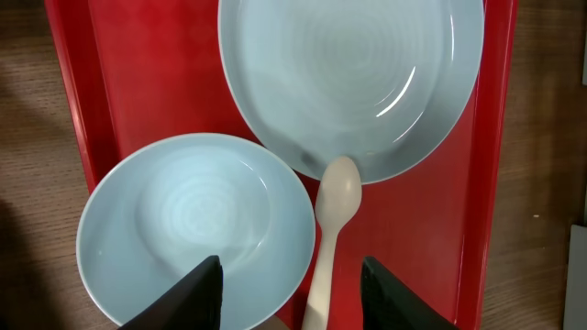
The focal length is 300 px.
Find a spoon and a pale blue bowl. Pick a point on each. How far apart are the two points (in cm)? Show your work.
Spoon: at (339, 191), depth ~ 19.2 cm
Pale blue bowl: at (203, 197), depth ~ 19.6 cm
Difference in the image plane ~ 8.9 cm
Depth difference = 19.6 - 19.2 = 0.4 cm
Total distance = sqrt(difference in the image plane**2 + depth difference**2) = sqrt(8.9**2 + 0.4**2) = 8.9 cm
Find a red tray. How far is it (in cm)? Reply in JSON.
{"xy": [138, 45], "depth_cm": 16.8}
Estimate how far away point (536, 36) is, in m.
0.256
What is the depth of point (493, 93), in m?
0.238
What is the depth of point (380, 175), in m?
0.218
